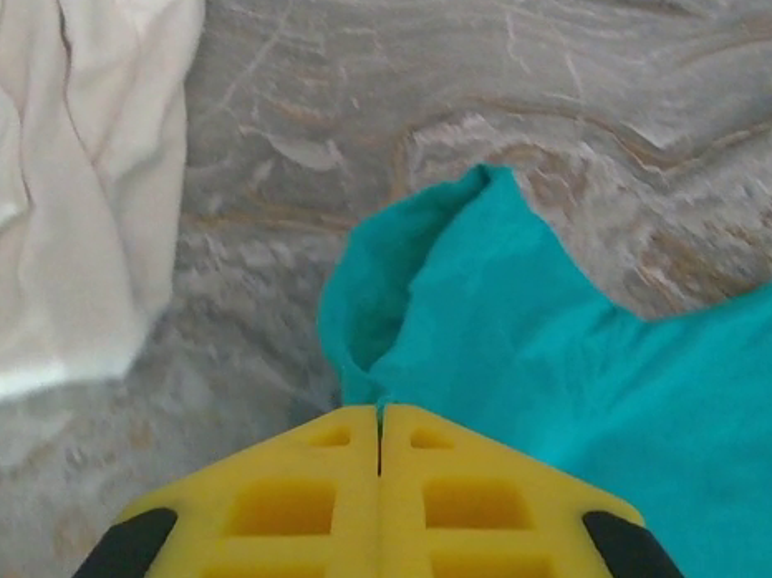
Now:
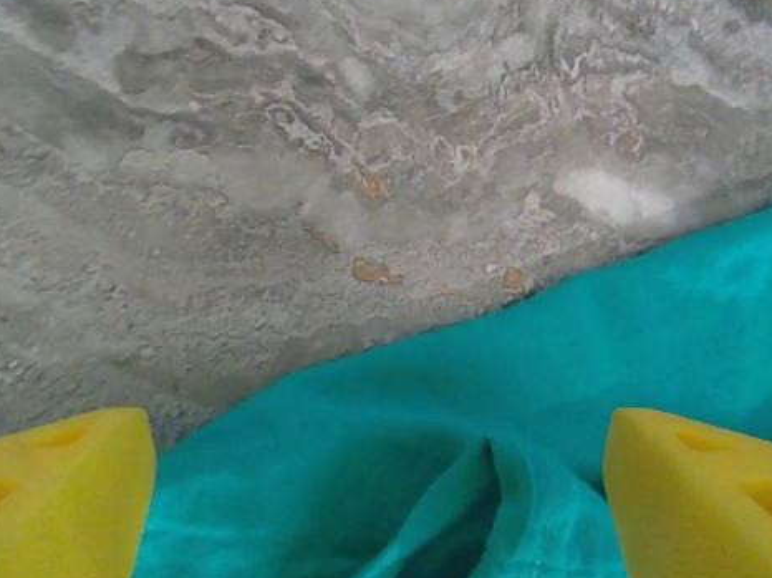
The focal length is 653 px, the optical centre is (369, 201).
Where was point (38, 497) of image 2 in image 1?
on the gripper
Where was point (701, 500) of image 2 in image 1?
on the gripper
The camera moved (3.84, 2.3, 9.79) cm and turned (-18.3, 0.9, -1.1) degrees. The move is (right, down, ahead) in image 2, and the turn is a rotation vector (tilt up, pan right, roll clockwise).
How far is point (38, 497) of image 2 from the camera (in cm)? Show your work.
Match in image 1: it moves with the camera, so can't triangulate
Estimated depth ≈ 6.6 cm
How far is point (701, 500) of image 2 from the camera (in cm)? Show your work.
Match in image 1: it moves with the camera, so can't triangulate
Estimated depth ≈ 6.8 cm
